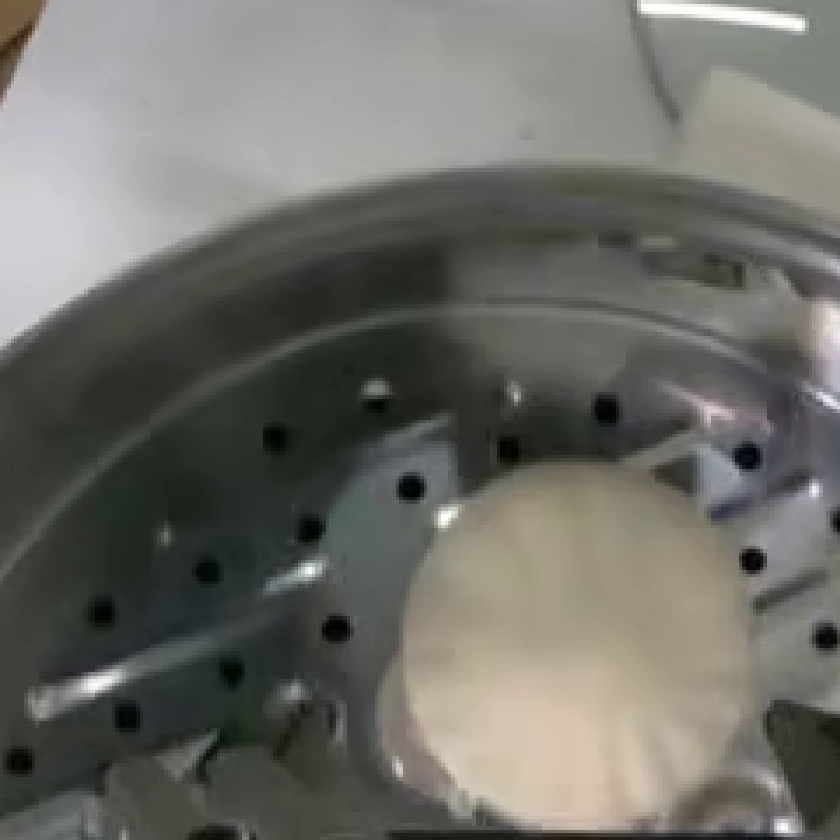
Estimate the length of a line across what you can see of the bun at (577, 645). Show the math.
Physical span ≈ 7.0 cm
Endpoints: (400, 645), (747, 645)
Span in pixels = 747 − 400 = 347 px
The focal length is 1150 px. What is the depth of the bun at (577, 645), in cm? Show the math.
Depth = focal length × physical span / span in pixels = 1150 × 7.0 / 347 = 23.2 cm
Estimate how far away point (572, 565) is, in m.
0.225
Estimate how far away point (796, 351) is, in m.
0.260
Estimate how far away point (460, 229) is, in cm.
20.3
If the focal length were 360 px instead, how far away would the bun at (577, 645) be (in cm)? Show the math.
Depth = focal length × physical span / span in pixels = 360 × 7.0 / 347 = 7.3 cm
